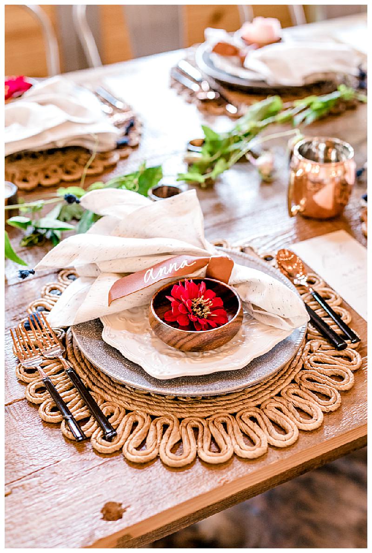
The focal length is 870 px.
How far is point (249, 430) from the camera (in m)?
0.92
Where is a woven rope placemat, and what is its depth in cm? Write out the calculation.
Position in the image: (201, 413)
Edge pixels: (32, 402), (351, 386)
Span in the image = sqrt((351 - 32)**2 + (402 - 386)**2) = 319 px
Physical span ~ 34.4 cm
Distance from the camera = focal length * physical span / span in the image = 870 * 34.4 / 319 = 93.8 cm
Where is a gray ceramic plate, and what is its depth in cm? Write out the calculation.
Position in the image: (188, 383)
Edge pixels: (93, 364), (301, 341)
Span in the image = sqrt((301 - 93)**2 + (364 - 341)**2) = 209 px
Physical span ~ 22.9 cm
Distance from the camera = focal length * physical span / span in the image = 870 * 22.9 / 209 = 95.3 cm
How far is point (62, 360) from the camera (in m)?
1.00
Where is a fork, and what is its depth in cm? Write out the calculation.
Position in the image: (56, 352)
Edge pixels: (32, 316), (113, 437)
Span in the image = sqrt((113 - 32)**2 + (437 - 316)**2) = 146 px
Physical span ~ 16.7 cm
Distance from the camera = focal length * physical span / span in the image = 870 * 16.7 / 146 = 99.5 cm
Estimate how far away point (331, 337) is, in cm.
104.0
